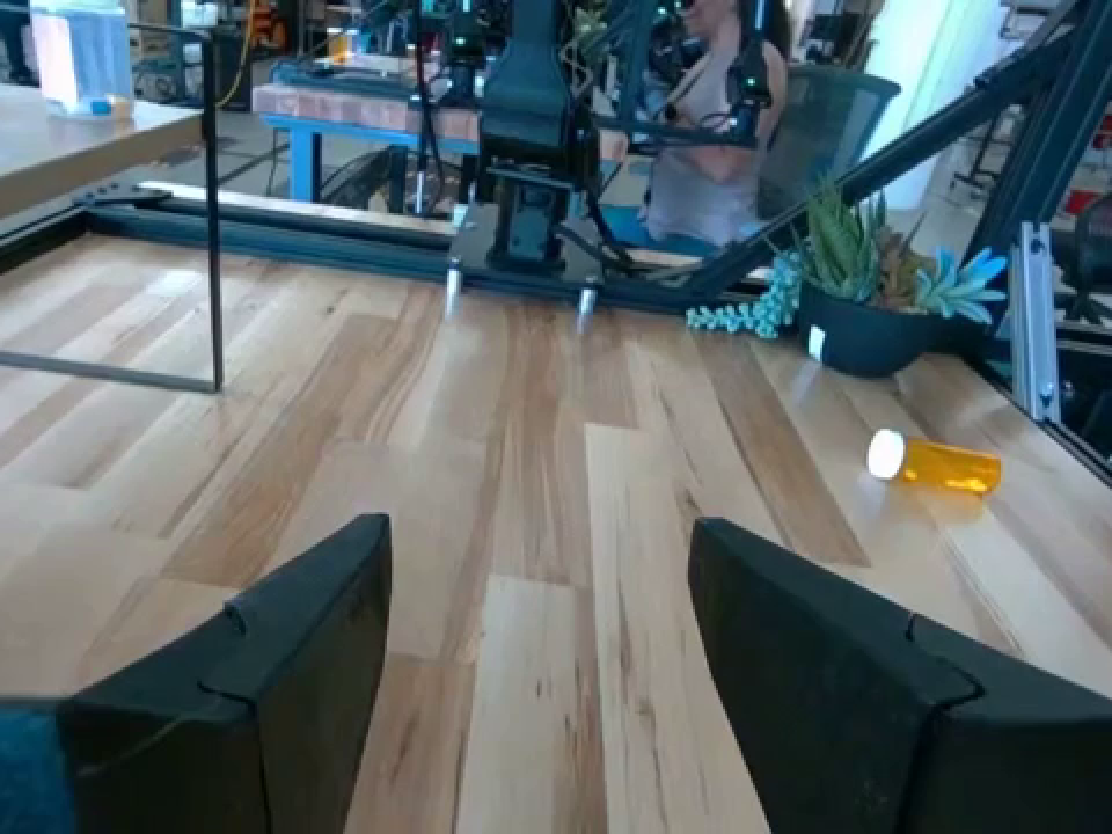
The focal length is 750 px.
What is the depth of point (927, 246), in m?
0.570
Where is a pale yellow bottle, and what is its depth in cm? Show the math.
Location: (906, 459)
Opposite edges: (868, 450), (999, 481)
Span in pixels = √((999 - 868)² + (481 - 450)²) = 135 px
Physical span ≈ 7.2 cm
Distance = focal length × physical span / span in pixels = 750 × 7.2 / 135 = 40.0 cm
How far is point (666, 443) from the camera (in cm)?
42.8
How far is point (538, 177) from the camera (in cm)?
57.2
